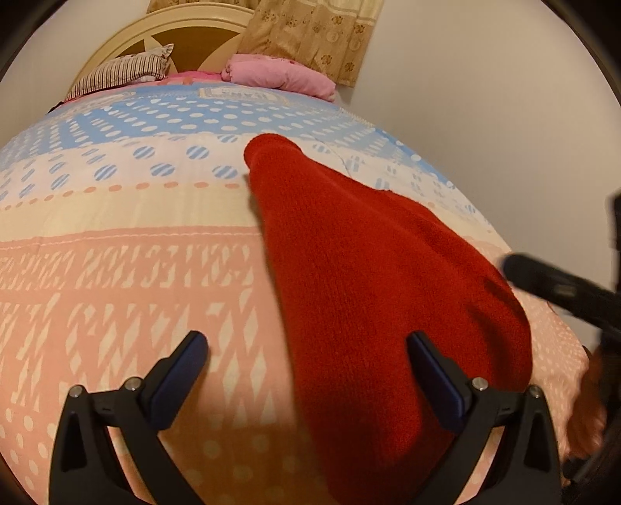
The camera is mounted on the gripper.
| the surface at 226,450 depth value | 8.0 centimeters |
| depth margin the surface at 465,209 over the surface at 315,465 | 34.3 centimeters |
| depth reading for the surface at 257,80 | 80.2 centimeters |
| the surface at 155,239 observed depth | 15.0 centimeters |
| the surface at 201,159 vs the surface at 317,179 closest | the surface at 317,179 |
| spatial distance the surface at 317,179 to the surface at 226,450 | 17.0 centimeters |
